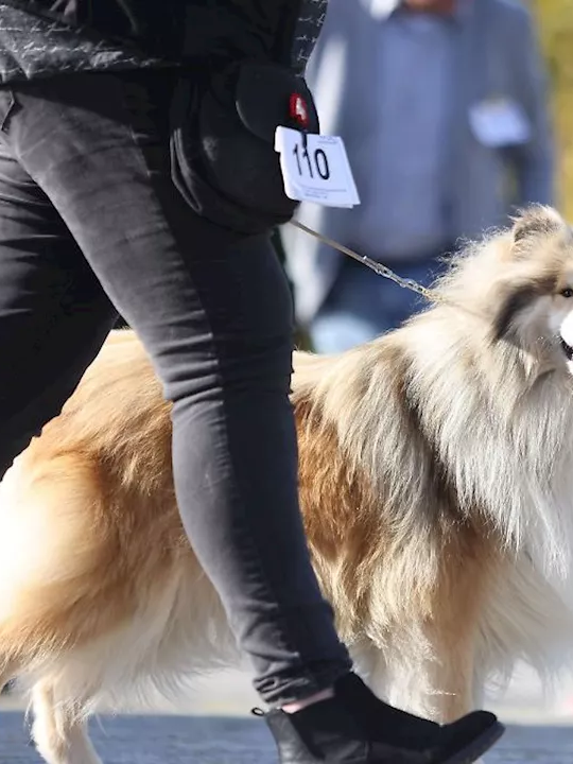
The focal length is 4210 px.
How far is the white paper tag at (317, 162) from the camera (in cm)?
641.8
